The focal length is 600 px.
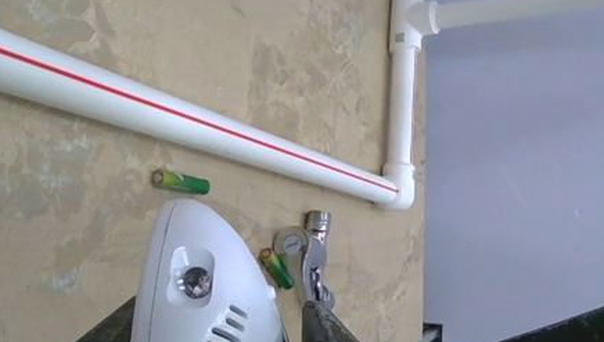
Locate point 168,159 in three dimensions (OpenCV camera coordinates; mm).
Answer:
(-80, -6, 352)

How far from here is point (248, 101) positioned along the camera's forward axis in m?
0.429

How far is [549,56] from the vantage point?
2.511ft

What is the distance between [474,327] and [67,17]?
67.0 cm

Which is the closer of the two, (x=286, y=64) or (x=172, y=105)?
(x=172, y=105)

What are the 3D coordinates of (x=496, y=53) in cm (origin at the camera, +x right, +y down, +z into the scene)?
(24.8, -15.0, 79.5)

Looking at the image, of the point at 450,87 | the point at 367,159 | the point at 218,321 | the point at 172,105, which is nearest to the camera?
the point at 218,321

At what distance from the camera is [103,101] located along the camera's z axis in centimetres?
28.1

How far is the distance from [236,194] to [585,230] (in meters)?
0.509

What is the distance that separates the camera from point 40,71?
249 millimetres

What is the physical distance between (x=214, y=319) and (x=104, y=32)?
0.242m

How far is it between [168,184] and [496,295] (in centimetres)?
57.1

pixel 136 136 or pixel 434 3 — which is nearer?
pixel 136 136

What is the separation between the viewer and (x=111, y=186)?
31.2 centimetres

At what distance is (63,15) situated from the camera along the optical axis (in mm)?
289

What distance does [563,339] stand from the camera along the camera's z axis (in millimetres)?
199

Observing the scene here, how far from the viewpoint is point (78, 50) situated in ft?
0.972

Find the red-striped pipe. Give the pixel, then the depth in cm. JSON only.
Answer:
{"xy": [11, 57], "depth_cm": 23.6}
